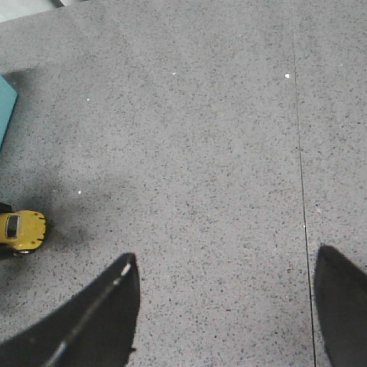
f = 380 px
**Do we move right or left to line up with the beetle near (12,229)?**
Left

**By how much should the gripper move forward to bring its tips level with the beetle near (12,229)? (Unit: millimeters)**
254 mm

